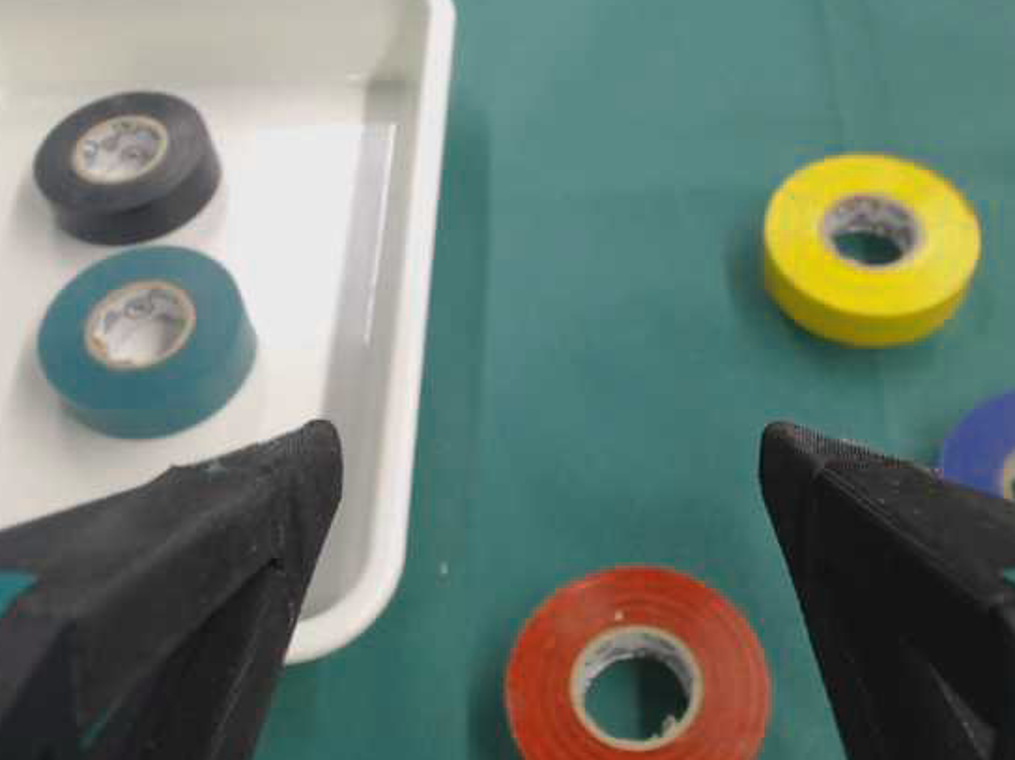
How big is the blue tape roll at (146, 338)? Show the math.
True span ≈ 6.9 cm
Opposite edges: (56, 388), (240, 296)
Span in pixels = √((240 - 56)² + (388 - 296)²) = 206 px
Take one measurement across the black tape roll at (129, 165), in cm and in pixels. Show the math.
True span ≈ 6.4 cm
Opposite edges: (50, 199), (207, 136)
Span in pixels = √((207 - 50)² + (199 - 136)²) = 169 px
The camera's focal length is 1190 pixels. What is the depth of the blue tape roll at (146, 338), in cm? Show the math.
Depth = focal length · true span / span in pixels = 1190 · 6.9 / 206 = 39.9 cm
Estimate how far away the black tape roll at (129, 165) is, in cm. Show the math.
Depth = focal length · true span / span in pixels = 1190 · 6.4 / 169 = 45.1 cm
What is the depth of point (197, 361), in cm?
40.5
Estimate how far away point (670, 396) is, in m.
0.411
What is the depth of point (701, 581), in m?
0.373
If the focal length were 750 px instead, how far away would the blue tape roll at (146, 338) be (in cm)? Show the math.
Depth = focal length · true span / span in pixels = 750 · 6.9 / 206 = 25.1 cm
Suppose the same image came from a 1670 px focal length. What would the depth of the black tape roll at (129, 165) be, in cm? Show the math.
Depth = focal length · true span / span in pixels = 1670 · 6.4 / 169 = 63.2 cm
